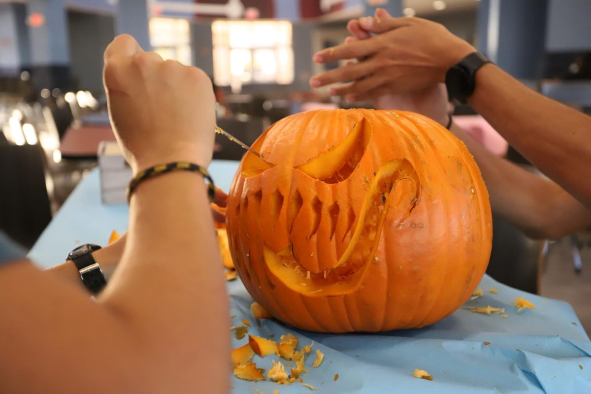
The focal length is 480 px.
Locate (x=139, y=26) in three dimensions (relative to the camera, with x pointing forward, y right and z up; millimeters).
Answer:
(8445, -2742, 2984)

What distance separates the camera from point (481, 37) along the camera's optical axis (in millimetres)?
8633

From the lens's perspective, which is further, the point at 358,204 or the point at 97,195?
the point at 97,195

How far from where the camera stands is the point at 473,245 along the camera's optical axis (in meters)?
0.71

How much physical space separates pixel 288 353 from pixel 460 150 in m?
0.41

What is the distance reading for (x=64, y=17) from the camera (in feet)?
40.7

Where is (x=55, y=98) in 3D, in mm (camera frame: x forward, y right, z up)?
(7547, -3755, 1540)

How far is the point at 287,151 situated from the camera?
729 mm

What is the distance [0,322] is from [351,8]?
41.9 ft

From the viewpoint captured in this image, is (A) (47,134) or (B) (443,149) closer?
(B) (443,149)

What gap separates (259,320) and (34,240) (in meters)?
1.42

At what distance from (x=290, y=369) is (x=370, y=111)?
0.42m

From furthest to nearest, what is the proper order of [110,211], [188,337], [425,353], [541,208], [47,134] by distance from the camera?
[47,134], [110,211], [541,208], [425,353], [188,337]

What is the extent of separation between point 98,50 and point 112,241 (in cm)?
1662

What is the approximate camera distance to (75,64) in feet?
51.6

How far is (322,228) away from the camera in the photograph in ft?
2.21

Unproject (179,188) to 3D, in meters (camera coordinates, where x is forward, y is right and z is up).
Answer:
(0.39, -0.09, 0.01)

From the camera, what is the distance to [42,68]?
41.8 ft

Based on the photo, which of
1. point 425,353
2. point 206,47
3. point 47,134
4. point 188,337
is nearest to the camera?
point 188,337

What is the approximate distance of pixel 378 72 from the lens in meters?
0.96

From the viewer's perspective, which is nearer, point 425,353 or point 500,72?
point 425,353

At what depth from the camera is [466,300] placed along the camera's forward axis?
0.76 meters

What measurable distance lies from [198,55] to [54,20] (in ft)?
12.0
